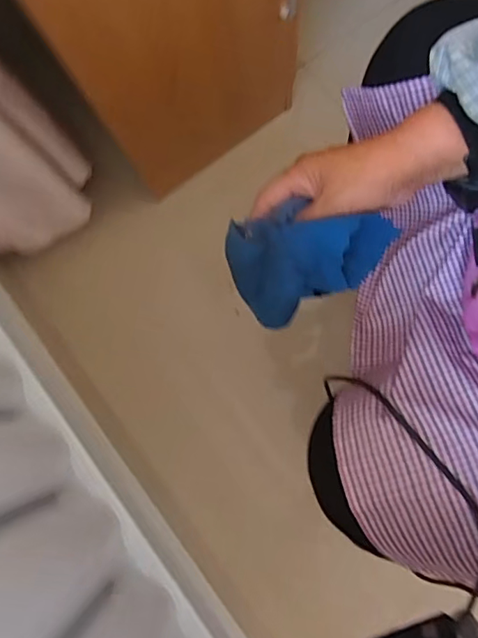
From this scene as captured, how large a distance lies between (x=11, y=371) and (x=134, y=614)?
0.246m

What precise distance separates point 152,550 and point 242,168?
0.645 metres

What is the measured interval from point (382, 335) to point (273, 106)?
0.515m

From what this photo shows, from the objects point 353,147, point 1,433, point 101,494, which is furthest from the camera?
point 101,494

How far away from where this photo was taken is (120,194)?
2.943 feet

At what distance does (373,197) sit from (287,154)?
61.2 cm

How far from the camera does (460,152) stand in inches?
13.29

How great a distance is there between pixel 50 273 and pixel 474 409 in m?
0.711

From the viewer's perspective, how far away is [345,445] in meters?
0.440

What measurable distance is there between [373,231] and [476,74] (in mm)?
135

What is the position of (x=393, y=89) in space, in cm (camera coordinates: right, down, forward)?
(13.7, -20.4, 41.6)

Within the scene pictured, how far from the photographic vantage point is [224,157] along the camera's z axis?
36.00 inches

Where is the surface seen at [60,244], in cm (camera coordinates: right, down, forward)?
(-28.5, -13.2, 88.1)

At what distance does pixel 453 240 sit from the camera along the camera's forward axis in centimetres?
46.2

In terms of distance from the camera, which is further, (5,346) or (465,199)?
(5,346)

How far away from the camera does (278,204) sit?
0.396 meters

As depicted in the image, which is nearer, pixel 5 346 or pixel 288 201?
pixel 288 201

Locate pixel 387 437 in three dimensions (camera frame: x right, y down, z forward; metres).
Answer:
(0.125, 0.093, 0.424)

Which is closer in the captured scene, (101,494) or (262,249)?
(262,249)

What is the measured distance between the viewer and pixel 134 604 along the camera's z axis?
50.9cm

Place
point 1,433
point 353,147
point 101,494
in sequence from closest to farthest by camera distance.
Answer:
point 353,147, point 1,433, point 101,494

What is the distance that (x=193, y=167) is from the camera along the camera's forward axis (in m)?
0.912

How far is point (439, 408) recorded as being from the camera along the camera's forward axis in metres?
0.417
